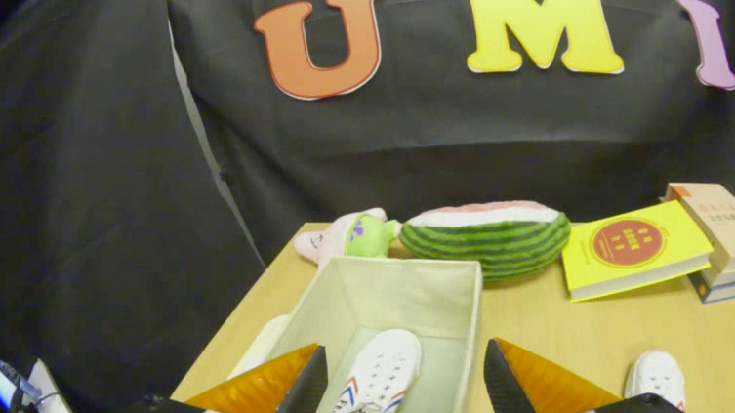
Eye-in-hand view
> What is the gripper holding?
Nothing
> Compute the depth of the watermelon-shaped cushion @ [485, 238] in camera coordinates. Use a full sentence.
From the lens, the watermelon-shaped cushion @ [485, 238] is about 43.8 centimetres away.
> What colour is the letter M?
The letter M is yellow.
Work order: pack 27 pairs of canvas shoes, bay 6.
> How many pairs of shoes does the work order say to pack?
The work order says to pack 27 pairs.
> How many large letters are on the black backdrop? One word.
Three
